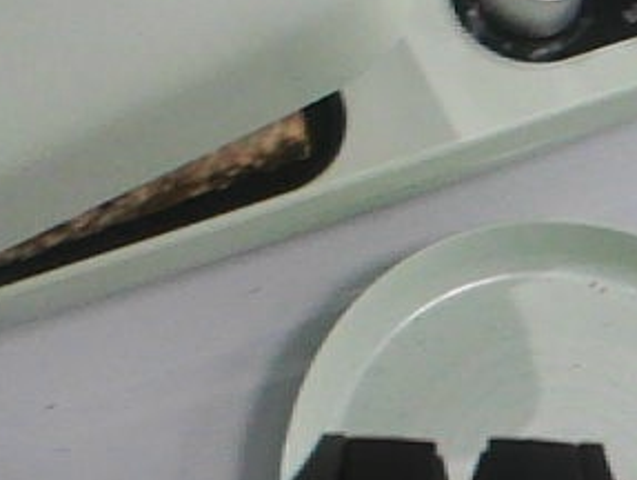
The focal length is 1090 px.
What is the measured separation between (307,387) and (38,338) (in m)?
0.087

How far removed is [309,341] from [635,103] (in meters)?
0.132

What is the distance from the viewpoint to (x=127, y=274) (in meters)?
0.317

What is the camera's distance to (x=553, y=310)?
35.8 cm

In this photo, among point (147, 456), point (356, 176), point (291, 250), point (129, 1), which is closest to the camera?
point (129, 1)

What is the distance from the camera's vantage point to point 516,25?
1.092ft

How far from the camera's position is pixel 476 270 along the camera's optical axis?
0.358m

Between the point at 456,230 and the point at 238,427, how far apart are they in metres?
0.100

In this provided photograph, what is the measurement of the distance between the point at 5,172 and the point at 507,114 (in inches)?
5.74

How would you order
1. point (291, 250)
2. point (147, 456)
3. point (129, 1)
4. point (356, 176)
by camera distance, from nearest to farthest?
point (129, 1) < point (356, 176) < point (147, 456) < point (291, 250)

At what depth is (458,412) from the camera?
1.125 ft

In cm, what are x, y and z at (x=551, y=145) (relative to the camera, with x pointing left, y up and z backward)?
(-8.5, 3.5, -39.0)

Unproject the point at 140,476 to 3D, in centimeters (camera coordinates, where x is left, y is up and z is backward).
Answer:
(5.3, -7.1, -33.8)

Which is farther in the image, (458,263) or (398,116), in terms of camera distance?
(458,263)

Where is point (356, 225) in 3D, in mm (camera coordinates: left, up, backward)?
(-13, 5, -374)

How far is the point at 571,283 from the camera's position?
363mm

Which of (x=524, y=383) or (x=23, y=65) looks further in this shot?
(x=524, y=383)

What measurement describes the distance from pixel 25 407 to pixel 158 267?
6.5cm

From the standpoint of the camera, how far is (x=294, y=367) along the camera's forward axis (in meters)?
0.353

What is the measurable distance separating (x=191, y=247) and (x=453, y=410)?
0.321 ft

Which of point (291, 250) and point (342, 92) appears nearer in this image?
point (342, 92)

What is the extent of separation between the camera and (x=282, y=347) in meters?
0.355

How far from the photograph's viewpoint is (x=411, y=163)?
322 millimetres
